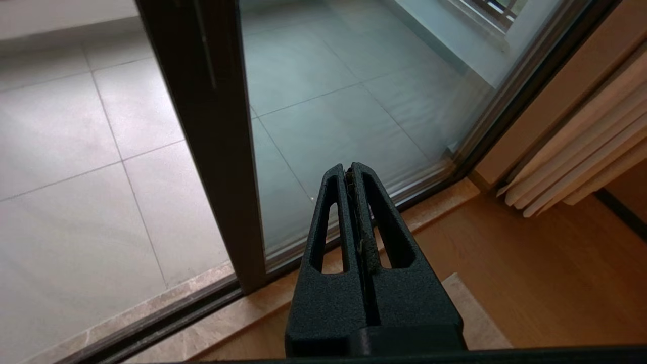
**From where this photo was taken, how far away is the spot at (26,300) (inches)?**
Roughly 40 inches.

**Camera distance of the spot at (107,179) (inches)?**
Roughly 50 inches.

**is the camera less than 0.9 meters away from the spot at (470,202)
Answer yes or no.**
No.

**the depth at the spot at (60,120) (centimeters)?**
Roughly 137 centimeters.

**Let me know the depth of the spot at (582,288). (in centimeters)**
Roughly 126 centimeters.

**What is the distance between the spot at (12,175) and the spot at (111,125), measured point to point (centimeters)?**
Roughly 38 centimeters.

